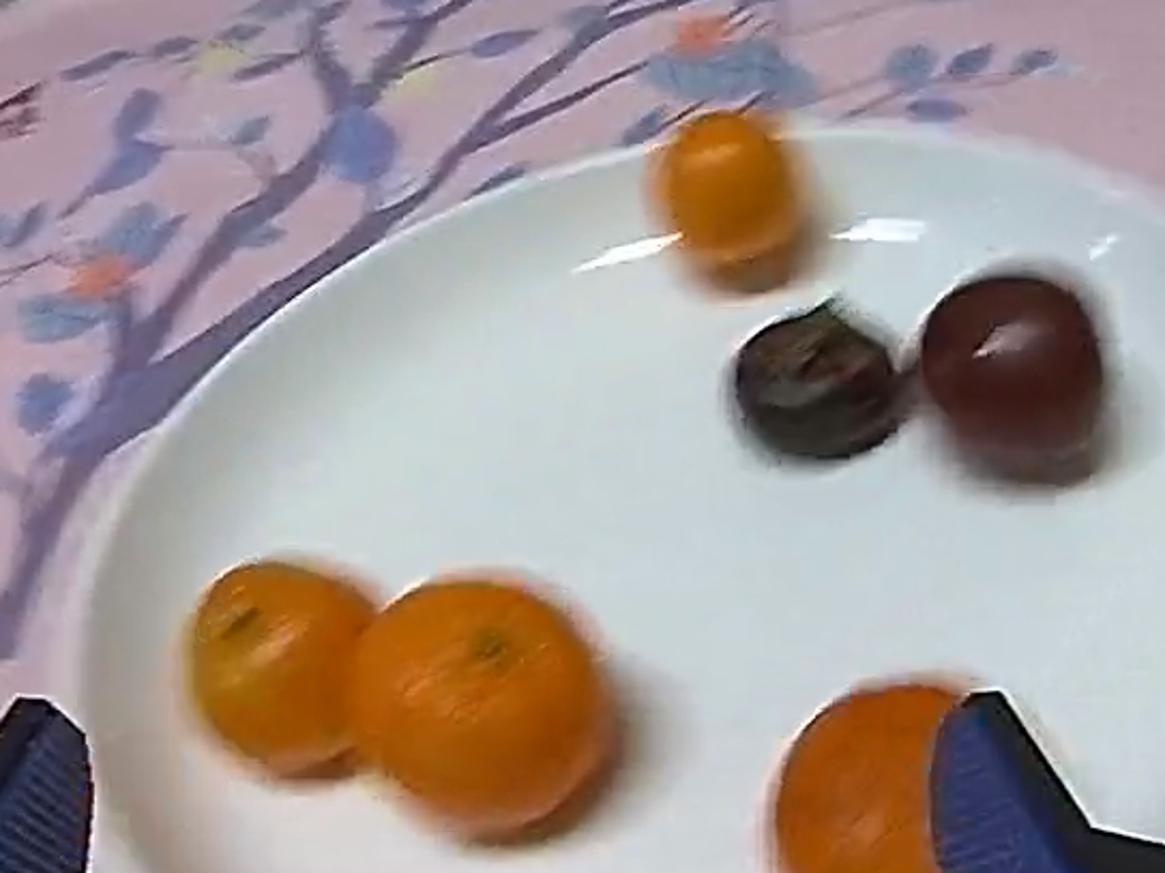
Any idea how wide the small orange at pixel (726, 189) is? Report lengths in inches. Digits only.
1.4

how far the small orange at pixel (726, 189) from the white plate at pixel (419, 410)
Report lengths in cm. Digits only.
9.2

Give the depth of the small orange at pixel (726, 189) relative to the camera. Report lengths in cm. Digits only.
31.1

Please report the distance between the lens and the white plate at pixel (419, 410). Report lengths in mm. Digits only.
325

